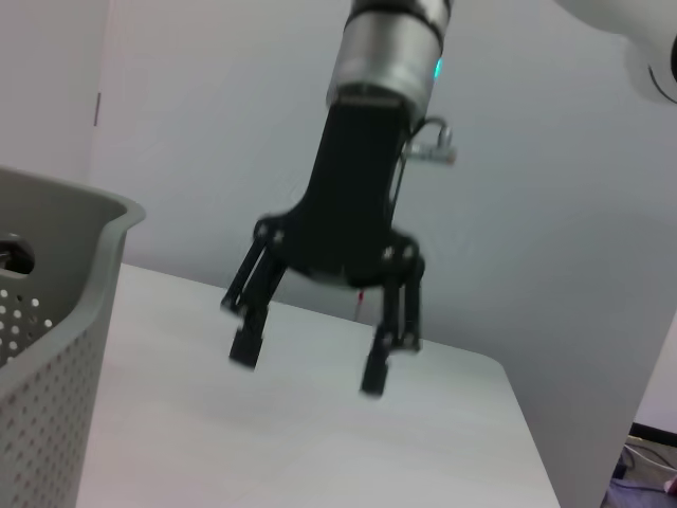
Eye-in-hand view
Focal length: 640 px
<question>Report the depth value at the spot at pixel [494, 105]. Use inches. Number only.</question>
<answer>32.0</answer>
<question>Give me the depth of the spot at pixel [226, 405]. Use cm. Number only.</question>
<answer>55.9</answer>
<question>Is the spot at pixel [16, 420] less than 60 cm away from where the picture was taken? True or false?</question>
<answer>True.</answer>
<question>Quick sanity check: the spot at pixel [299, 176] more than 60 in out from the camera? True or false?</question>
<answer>False.</answer>
